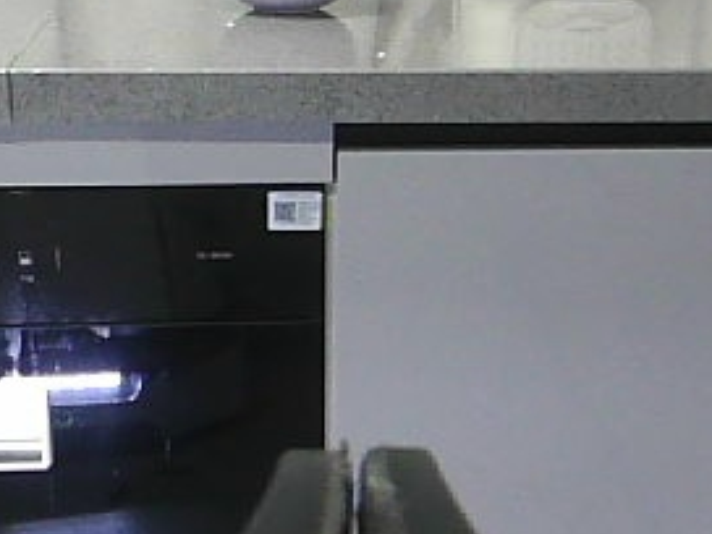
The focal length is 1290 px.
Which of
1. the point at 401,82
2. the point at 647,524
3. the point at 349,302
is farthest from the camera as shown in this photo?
the point at 647,524

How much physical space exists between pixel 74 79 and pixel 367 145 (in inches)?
8.43

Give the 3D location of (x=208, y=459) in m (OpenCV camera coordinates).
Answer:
(-0.118, 0.153, 1.036)

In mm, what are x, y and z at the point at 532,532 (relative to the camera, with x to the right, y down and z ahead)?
(146, 220, 1083)

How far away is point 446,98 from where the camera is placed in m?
0.925

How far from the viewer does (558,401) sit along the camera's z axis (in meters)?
1.038

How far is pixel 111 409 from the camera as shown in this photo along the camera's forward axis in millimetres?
1014

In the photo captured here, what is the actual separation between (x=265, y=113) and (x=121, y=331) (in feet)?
0.678

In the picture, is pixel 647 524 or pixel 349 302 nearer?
pixel 349 302

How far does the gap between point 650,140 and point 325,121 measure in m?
0.244

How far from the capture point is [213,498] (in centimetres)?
105.0

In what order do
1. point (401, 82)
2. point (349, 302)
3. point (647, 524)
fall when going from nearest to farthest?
point (401, 82)
point (349, 302)
point (647, 524)

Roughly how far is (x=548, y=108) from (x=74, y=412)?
430mm

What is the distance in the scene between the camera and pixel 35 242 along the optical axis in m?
0.958

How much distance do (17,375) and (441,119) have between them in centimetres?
37.8

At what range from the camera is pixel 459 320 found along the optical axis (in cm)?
100.5

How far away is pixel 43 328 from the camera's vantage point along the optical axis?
0.984 m

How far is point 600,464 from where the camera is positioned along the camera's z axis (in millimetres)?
1063

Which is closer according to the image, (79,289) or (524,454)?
(79,289)

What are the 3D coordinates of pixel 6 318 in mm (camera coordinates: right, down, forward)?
(-263, 38, 979)

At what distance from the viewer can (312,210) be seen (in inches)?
38.01

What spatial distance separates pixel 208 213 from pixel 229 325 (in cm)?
9.3

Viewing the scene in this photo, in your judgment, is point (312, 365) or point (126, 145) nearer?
point (126, 145)
